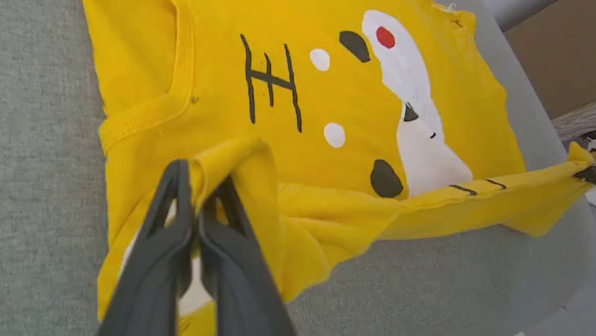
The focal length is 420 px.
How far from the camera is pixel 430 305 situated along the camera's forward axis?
1.118 feet

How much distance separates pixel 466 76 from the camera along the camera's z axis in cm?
46.5

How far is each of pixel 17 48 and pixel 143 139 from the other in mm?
74

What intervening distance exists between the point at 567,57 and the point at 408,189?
3.223ft

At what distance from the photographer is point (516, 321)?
0.426 m

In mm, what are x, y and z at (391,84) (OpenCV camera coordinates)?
(74, -69, 360)

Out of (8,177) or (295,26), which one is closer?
(8,177)

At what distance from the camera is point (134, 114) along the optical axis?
19.1 cm

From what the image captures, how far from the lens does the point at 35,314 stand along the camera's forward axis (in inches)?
6.42

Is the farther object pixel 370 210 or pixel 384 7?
pixel 384 7

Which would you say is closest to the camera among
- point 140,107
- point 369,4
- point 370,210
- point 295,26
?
point 140,107

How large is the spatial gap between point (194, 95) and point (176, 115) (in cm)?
1.9

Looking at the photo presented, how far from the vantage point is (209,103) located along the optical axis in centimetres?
22.9

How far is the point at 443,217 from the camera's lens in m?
0.330

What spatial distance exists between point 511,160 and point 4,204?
1.496ft

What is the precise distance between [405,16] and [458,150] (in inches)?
5.31

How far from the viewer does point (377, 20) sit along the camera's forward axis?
15.01 inches

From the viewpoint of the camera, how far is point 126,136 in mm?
186

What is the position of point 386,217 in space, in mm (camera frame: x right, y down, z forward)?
(45, 25, 245)

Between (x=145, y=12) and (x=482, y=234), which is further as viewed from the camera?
(x=482, y=234)

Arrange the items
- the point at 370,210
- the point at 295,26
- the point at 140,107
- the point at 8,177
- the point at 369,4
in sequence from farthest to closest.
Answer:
the point at 369,4 > the point at 295,26 > the point at 370,210 > the point at 140,107 > the point at 8,177

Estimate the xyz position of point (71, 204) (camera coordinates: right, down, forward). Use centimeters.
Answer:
(-10.1, 1.7, 17.7)

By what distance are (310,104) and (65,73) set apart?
6.27 inches
